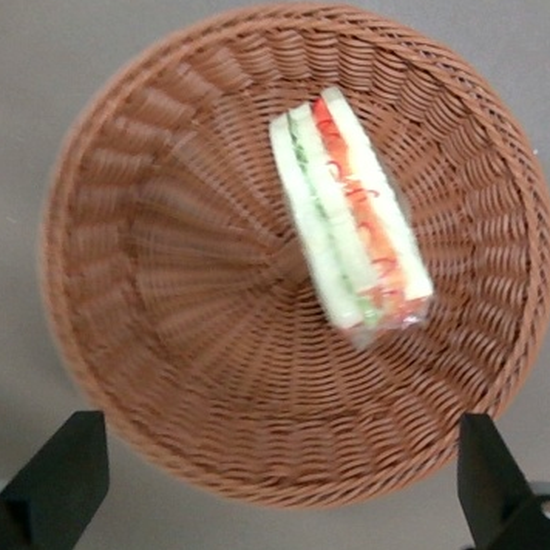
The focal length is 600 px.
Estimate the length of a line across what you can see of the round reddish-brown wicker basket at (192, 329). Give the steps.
Physical size: about 29.1 cm
Edges: (113, 426), (482, 80)
Apparent size = sqrt((482 - 113)^2 + (426 - 80)^2) = 506 px
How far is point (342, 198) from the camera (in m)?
0.290
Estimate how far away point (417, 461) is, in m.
0.351
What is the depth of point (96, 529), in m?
0.421
